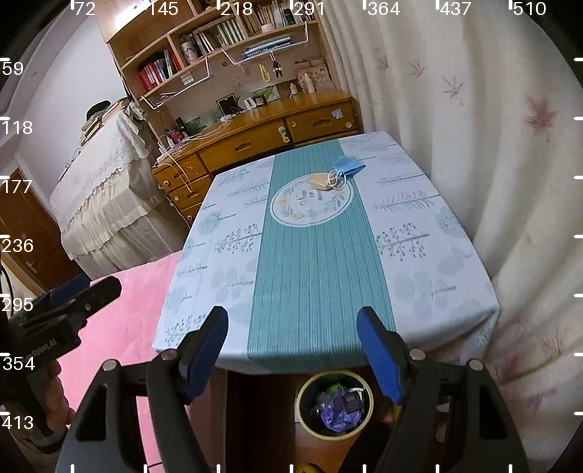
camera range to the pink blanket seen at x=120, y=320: 64.3 centimetres
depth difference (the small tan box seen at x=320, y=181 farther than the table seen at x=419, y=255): 17.4 centimetres
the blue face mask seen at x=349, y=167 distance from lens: 52.4 centimetres
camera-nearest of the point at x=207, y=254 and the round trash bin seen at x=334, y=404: the point at x=207, y=254
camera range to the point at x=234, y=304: 38.7 centimetres
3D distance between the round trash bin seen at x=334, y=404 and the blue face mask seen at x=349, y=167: 70.6 centimetres
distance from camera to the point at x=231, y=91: 118.1 centimetres
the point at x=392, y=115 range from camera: 59.6 centimetres
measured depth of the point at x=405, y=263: 33.3 centimetres
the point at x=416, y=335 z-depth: 26.5 centimetres
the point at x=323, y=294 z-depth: 34.8 centimetres
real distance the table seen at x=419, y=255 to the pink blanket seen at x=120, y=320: 96.8 centimetres
